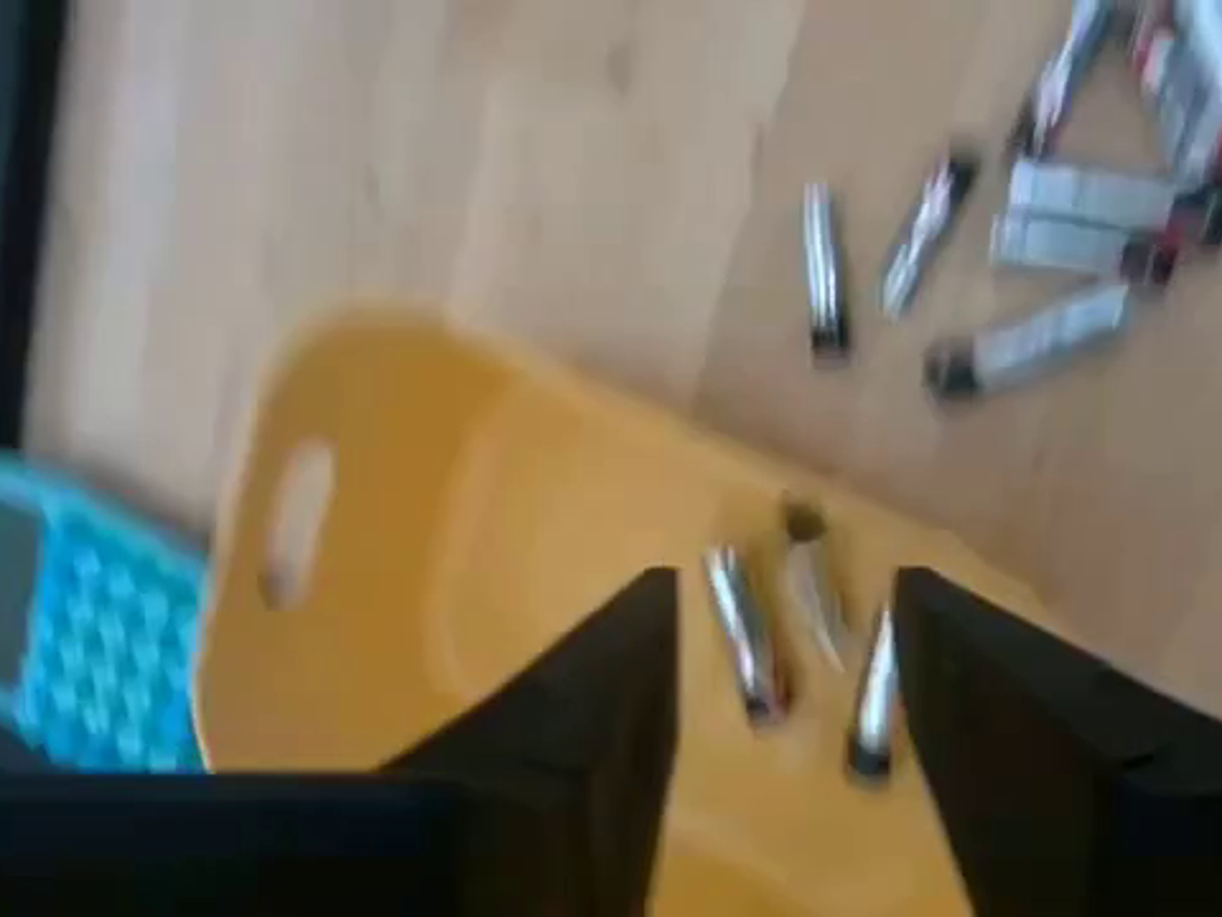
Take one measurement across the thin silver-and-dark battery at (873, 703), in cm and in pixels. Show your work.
True size: about 4.9 cm
Opposite edges: (866, 780), (882, 610)
Apparent size = sqrt((882 - 866)^2 + (780 - 610)^2) = 171 px
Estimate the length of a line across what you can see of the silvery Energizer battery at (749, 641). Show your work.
True size: about 5.3 cm
Opposite edges: (721, 549), (774, 722)
Apparent size = sqrt((774 - 721)^2 + (722 - 549)^2) = 181 px
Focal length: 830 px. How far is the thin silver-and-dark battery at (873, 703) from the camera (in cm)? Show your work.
Depth = focal length * true size / apparent size = 830 * 4.9 / 171 = 23.8 cm
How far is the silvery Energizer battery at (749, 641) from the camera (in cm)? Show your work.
Depth = focal length * true size / apparent size = 830 * 5.3 / 181 = 24.3 cm
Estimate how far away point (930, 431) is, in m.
0.225
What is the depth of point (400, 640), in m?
0.276
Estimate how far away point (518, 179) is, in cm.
26.4
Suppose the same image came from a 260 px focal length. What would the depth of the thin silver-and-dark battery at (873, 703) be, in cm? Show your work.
Depth = focal length * true size / apparent size = 260 * 4.9 / 171 = 7.5 cm
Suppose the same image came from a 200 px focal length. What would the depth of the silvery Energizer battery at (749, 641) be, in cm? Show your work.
Depth = focal length * true size / apparent size = 200 * 5.3 / 181 = 5.9 cm
